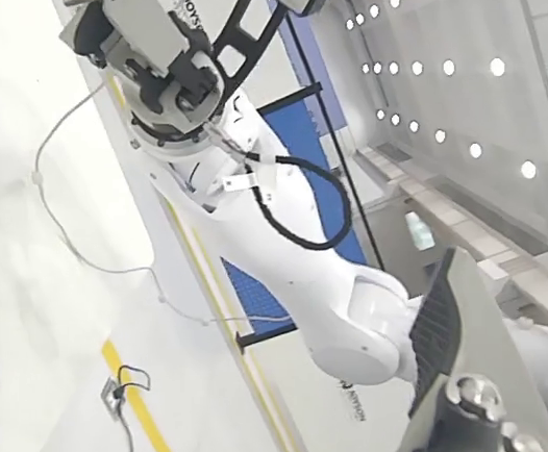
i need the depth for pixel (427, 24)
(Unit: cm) 743.6 cm
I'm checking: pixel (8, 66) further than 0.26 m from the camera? Yes
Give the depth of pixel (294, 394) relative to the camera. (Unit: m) 3.671 m
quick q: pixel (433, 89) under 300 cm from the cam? No
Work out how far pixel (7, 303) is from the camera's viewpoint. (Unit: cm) 35.4 cm
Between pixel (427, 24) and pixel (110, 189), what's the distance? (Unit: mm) 7731 mm
